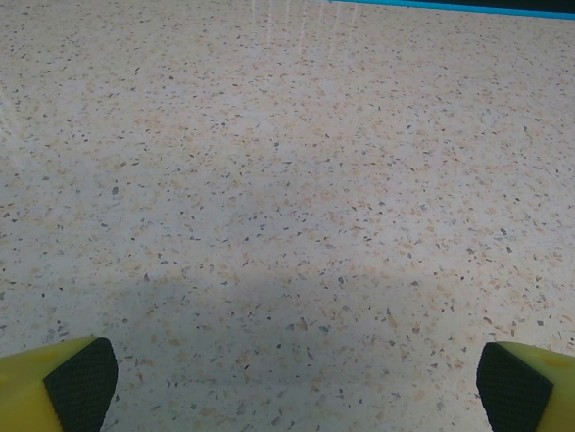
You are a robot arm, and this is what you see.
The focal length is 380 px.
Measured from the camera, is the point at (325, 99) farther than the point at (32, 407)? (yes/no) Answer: yes
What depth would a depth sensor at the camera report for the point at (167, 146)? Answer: 0.227 meters
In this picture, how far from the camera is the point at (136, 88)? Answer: 0.259 meters
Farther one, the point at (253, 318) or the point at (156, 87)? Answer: the point at (156, 87)
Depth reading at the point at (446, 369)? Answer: 0.159 meters
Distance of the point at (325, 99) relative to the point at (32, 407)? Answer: 0.244 meters
